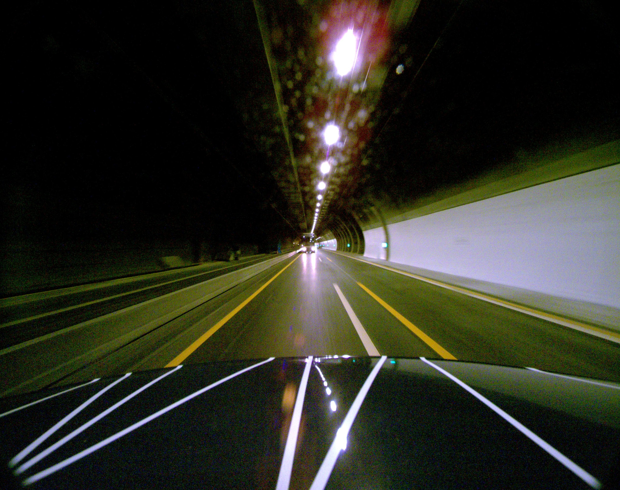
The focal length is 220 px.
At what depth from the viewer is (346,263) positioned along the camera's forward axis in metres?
18.9

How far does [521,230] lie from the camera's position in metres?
6.62

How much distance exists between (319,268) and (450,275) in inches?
317

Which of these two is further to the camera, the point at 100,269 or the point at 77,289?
the point at 100,269

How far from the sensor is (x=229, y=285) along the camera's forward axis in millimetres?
7868

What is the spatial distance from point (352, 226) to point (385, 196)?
62.7ft

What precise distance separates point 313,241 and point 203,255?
27.9 metres

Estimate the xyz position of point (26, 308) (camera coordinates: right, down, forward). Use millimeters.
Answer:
(-8357, 1786, 6399)

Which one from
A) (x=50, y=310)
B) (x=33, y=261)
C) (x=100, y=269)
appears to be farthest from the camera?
(x=100, y=269)

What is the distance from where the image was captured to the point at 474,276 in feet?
27.5

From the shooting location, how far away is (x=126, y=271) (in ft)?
39.2

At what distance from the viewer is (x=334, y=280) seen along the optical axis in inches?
397

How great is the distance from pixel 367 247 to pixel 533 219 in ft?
63.8

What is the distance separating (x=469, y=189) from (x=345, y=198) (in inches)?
583

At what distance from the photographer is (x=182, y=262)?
56.2 ft

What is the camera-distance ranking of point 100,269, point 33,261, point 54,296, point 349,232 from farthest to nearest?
point 349,232, point 100,269, point 33,261, point 54,296

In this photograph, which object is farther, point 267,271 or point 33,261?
point 267,271

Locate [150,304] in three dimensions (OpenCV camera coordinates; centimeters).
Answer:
(-478, 169, 649)

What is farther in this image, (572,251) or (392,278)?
(392,278)

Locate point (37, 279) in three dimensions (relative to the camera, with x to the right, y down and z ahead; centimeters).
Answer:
(-1024, 120, 814)

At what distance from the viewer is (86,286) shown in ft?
29.4

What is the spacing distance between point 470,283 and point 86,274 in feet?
53.9

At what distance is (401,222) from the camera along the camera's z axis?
15.0 m
